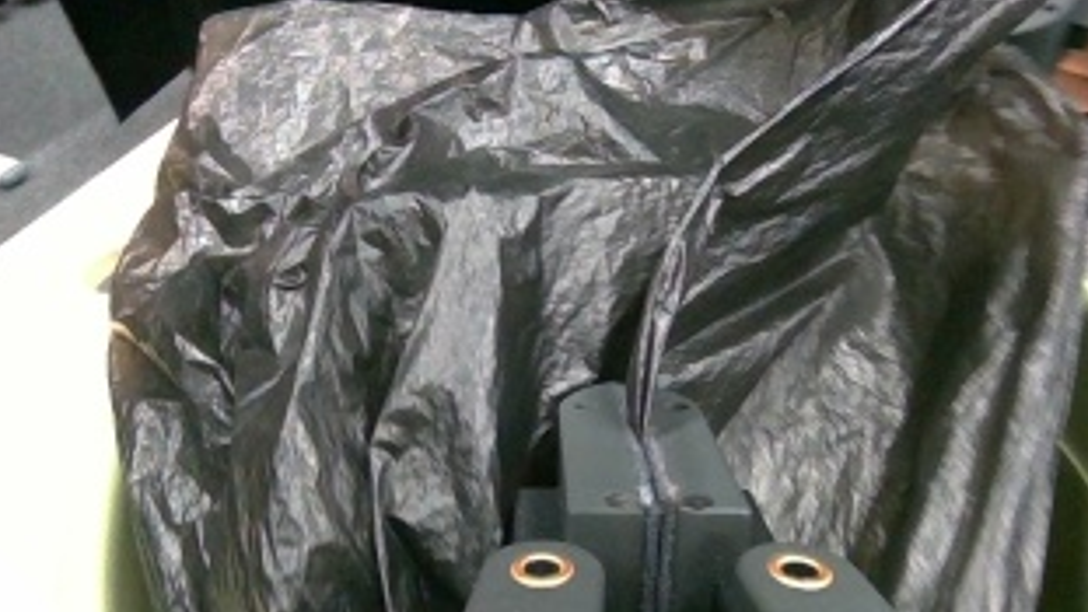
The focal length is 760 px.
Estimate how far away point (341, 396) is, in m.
0.129
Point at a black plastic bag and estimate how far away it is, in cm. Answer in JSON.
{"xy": [722, 183], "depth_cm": 12.8}
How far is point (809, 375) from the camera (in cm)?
13.8
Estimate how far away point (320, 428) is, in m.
0.124
